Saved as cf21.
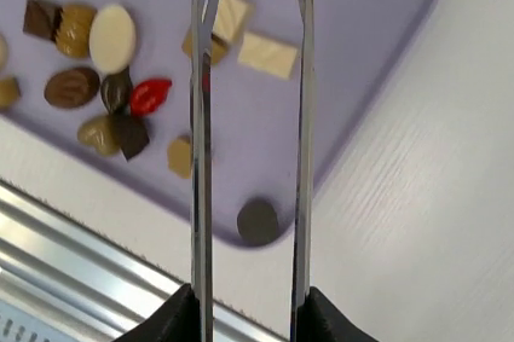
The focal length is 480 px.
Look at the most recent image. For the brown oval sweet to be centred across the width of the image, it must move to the right.
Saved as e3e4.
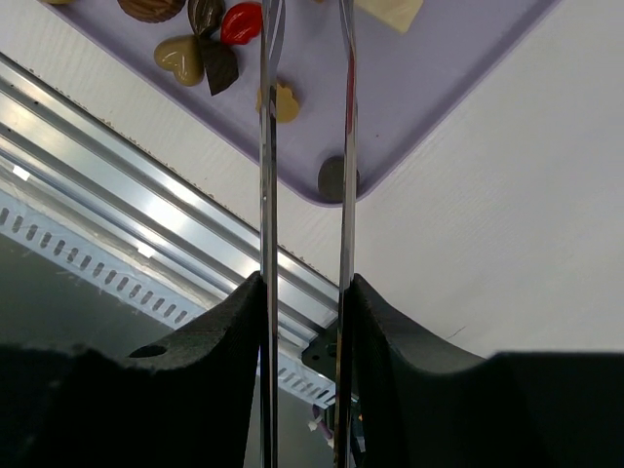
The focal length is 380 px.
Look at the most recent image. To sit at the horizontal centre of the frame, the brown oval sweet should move right.
